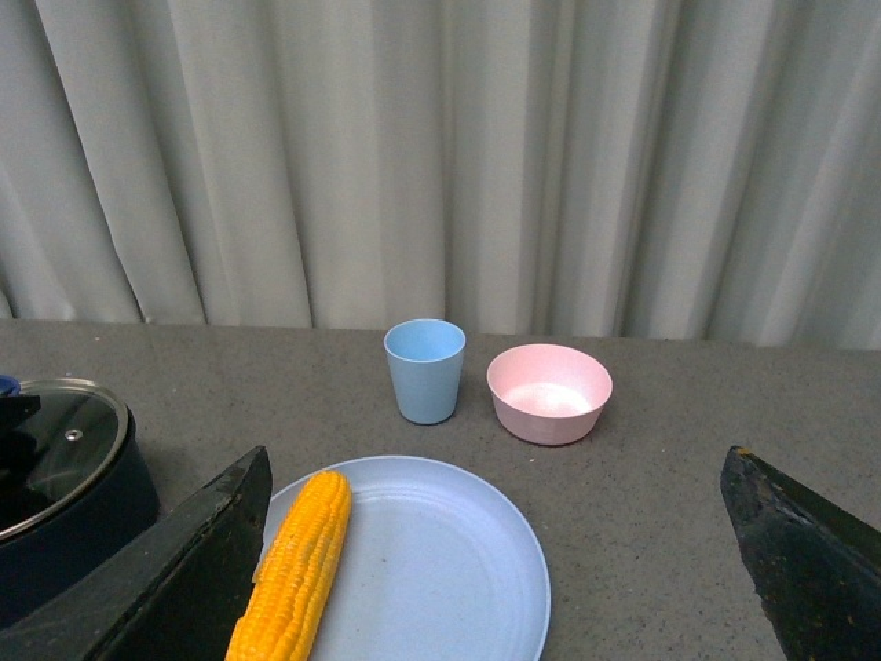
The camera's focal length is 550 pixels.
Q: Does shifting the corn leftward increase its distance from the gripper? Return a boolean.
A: True
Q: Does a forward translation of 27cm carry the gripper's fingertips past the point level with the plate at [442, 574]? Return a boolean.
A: True
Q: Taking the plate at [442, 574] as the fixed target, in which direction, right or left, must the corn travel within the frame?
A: Right
